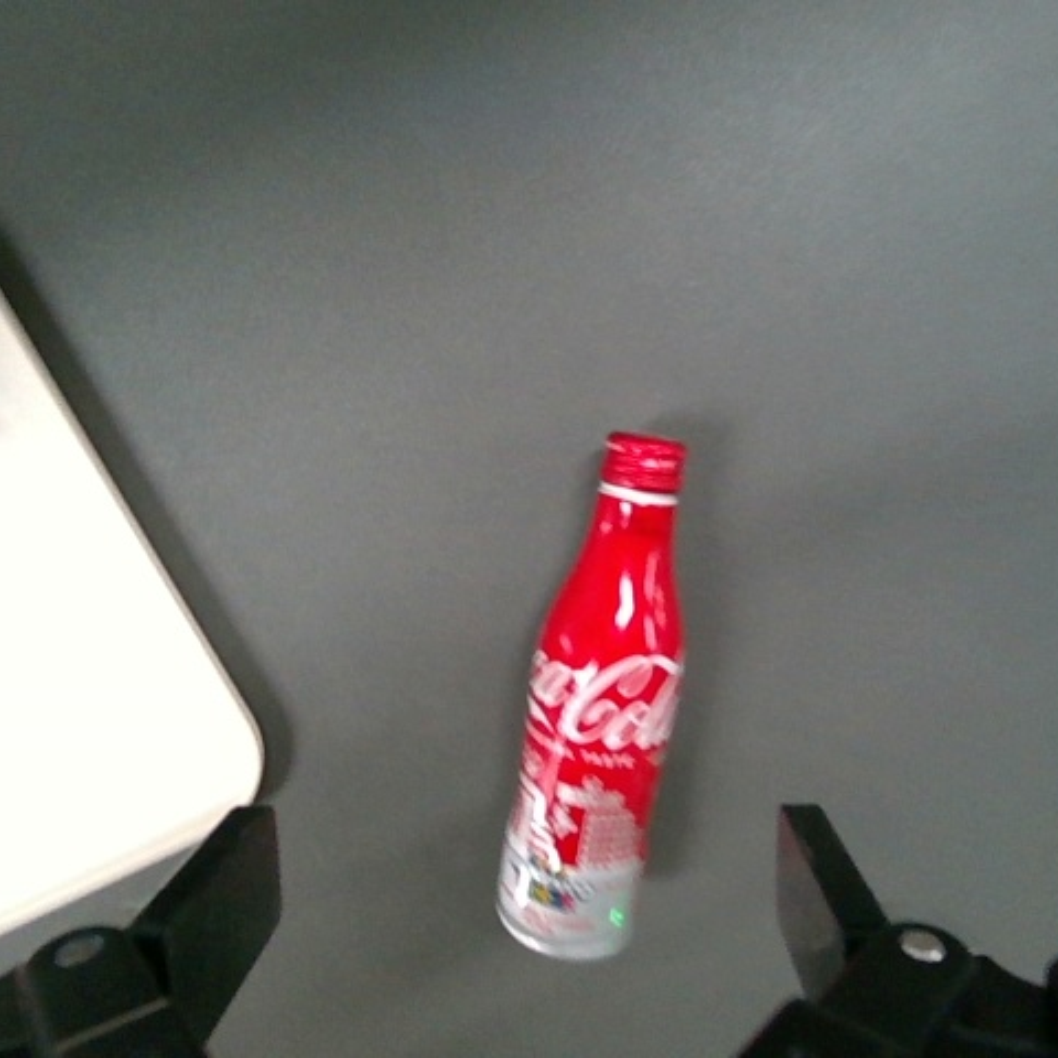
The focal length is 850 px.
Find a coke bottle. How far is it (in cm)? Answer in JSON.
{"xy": [596, 715], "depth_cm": 27.8}
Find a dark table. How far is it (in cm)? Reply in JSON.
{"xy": [959, 265], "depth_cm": 30.1}
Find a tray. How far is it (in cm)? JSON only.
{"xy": [12, 664], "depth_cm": 32.2}
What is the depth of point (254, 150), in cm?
29.6
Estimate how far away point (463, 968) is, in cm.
34.5
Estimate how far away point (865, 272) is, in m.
0.302
